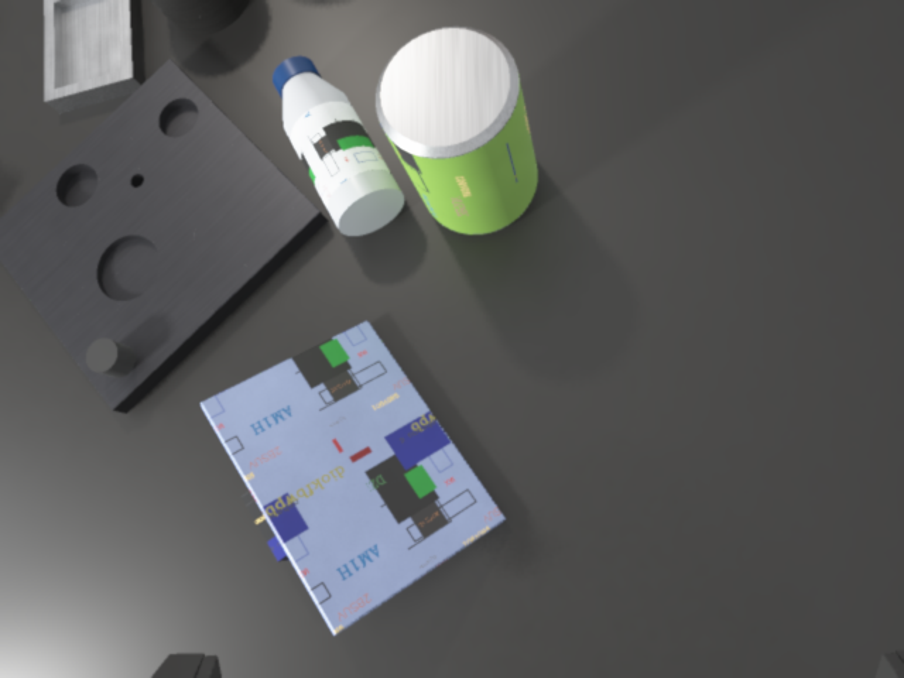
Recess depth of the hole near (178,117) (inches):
0.3
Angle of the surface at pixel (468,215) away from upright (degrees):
0
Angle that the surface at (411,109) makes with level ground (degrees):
0
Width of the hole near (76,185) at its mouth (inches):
1.3
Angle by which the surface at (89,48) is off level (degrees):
0
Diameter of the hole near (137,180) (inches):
0.4
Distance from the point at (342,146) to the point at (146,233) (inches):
6.0
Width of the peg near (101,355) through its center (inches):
0.9
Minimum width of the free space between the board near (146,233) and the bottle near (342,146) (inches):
0.3
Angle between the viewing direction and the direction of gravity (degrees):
18
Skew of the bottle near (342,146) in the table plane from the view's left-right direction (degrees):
61
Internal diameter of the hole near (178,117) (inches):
1.2
